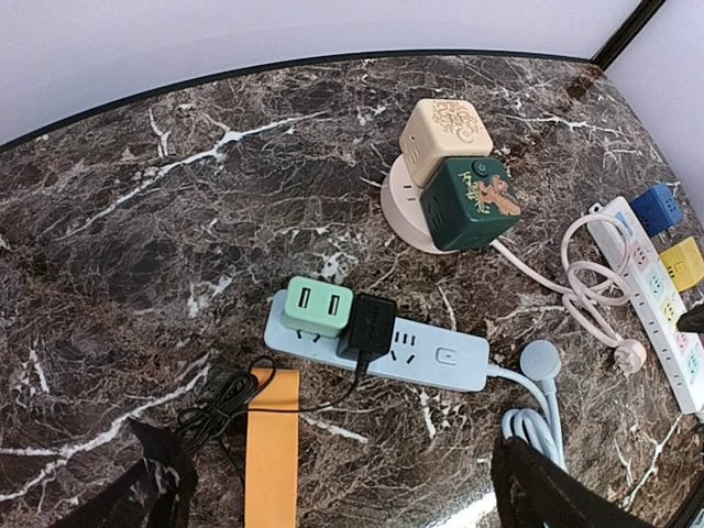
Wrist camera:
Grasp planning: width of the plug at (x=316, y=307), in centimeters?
3.8 centimetres

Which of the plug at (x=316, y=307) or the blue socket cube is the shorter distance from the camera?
the plug

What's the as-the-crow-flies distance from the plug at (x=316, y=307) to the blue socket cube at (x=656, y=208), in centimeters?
46.9 centimetres

